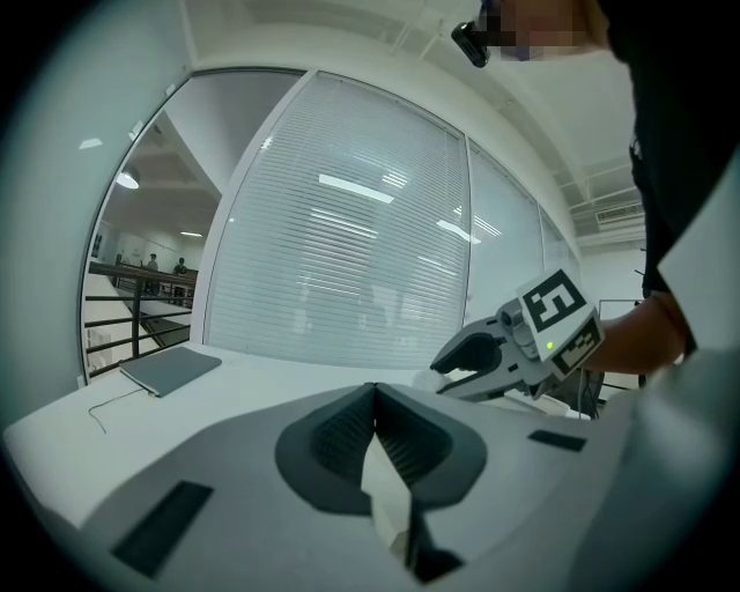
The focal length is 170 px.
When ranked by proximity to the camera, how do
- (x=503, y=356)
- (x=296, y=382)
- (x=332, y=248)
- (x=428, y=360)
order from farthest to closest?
(x=428, y=360), (x=332, y=248), (x=296, y=382), (x=503, y=356)

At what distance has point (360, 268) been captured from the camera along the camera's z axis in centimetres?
64.7

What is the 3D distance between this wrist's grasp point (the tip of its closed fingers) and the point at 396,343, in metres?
0.60

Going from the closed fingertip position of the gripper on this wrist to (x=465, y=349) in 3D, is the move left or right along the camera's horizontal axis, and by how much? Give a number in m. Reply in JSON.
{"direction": "right", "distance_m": 0.127}

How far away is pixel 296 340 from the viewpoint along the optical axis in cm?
57.3

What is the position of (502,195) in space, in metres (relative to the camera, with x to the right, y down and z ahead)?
(0.957, -0.731, 0.990)

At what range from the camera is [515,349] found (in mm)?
155

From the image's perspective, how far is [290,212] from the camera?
56.7 centimetres

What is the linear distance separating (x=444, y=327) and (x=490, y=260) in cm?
51.8

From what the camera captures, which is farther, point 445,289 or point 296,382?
point 445,289

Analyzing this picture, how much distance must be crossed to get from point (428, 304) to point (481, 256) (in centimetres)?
46.2

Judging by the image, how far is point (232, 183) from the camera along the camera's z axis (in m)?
0.48

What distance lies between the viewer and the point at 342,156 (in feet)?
2.05

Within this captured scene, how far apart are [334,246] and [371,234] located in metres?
0.16

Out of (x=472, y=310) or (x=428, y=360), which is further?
(x=472, y=310)

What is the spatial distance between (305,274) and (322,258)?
8.2cm

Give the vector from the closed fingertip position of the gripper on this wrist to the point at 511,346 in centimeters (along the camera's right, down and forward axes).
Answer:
(15.0, 0.3, 5.1)

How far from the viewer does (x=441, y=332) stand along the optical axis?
75.8 cm

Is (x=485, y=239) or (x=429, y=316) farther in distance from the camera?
(x=485, y=239)

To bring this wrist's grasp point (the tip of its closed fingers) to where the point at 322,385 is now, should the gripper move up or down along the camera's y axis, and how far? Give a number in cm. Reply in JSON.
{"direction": "down", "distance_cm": 18.6}

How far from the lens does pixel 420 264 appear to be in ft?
2.39

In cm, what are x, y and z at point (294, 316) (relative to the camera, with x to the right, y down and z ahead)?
(-26.5, 7.0, 57.3)

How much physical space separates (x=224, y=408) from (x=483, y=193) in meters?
1.47

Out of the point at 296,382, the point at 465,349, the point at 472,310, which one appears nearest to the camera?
the point at 465,349

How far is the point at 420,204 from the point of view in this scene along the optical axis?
73.6cm

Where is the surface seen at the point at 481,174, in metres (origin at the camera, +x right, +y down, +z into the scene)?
(0.747, -0.826, 0.919)

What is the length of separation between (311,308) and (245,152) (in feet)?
2.27
